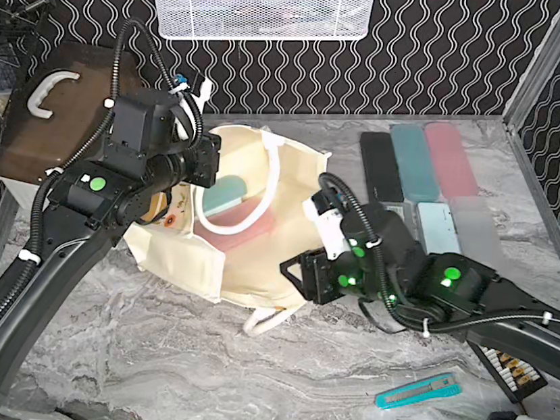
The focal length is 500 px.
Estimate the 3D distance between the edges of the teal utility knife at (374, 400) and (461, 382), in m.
0.147
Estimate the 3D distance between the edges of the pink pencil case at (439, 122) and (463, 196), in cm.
20.4
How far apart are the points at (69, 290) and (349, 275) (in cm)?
33.6
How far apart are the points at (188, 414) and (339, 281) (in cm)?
37.1
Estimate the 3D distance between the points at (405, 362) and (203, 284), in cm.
38.7
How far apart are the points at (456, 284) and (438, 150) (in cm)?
67.7
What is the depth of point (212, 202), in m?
0.968
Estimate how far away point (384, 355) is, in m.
0.874
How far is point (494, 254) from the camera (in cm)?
99.8
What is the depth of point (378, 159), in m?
1.141
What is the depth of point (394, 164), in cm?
112.4
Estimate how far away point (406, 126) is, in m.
1.217
